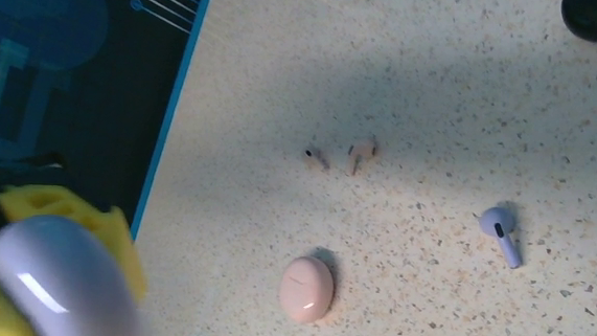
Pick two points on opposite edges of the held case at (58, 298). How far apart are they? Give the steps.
True span ≈ 2.6 cm
Opposite edges: (27, 319), (116, 262)
Apparent span = √((116 - 27)² + (319 - 262)²) = 106 px
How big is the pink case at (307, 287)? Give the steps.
True span ≈ 4.8 cm
Opposite edges: (307, 256), (307, 322)
Apparent span = 322 - 256 = 66 px
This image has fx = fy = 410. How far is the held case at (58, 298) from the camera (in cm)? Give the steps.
Distance from the camera = focal length × true span / apparent span = 410 × 2.6 / 106 = 10.1 cm
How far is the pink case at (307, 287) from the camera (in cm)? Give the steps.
Distance from the camera = focal length × true span / apparent span = 410 × 4.8 / 66 = 29.8 cm
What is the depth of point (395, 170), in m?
0.282
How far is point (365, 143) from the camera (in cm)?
29.7
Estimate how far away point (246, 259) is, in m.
0.401
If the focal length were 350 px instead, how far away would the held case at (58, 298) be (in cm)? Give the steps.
Distance from the camera = focal length × true span / apparent span = 350 × 2.6 / 106 = 8.6 cm
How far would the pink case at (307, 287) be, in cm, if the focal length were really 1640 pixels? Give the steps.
Distance from the camera = focal length × true span / apparent span = 1640 × 4.8 / 66 = 119.3 cm
